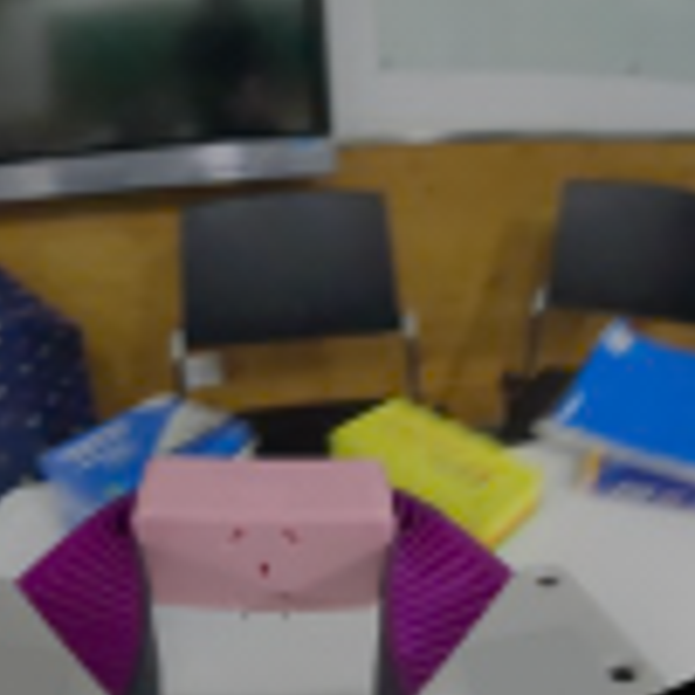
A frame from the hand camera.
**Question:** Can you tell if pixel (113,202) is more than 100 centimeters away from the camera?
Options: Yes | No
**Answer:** Yes

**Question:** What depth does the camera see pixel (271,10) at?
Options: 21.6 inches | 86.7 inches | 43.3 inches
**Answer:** 43.3 inches

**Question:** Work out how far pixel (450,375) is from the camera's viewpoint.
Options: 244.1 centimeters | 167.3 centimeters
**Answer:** 167.3 centimeters

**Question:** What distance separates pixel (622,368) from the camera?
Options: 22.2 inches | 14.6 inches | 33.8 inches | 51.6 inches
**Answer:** 22.2 inches

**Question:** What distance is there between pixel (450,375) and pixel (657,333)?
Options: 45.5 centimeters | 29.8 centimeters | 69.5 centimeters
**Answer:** 69.5 centimeters

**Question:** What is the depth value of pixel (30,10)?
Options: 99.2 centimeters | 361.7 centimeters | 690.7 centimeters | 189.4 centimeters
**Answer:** 99.2 centimeters

